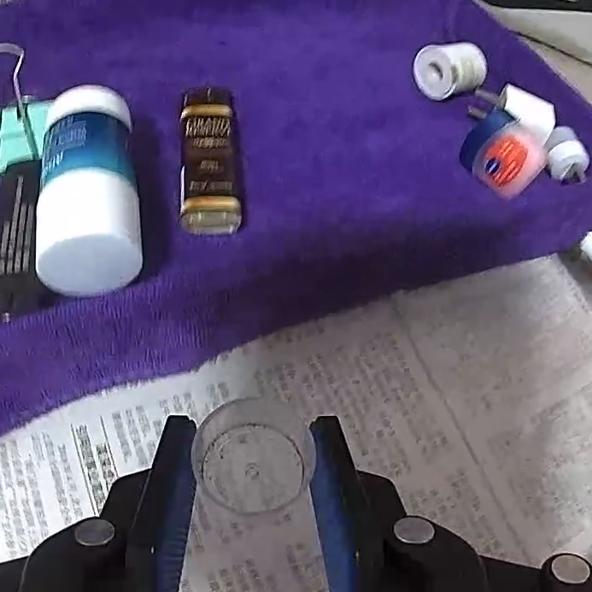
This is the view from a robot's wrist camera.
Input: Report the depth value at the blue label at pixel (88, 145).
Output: I'd estimate 17.0 cm.
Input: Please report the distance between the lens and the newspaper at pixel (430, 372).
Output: 18.1 cm from the camera.
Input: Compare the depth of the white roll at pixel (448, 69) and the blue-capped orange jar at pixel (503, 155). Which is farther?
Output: The white roll is further away.
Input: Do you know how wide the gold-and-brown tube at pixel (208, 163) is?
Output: About 2.4 cm, judging by the image.
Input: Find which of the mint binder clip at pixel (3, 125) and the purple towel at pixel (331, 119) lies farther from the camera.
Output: That would be the purple towel.
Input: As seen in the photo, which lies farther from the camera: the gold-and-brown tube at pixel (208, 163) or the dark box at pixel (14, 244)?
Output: That would be the gold-and-brown tube.
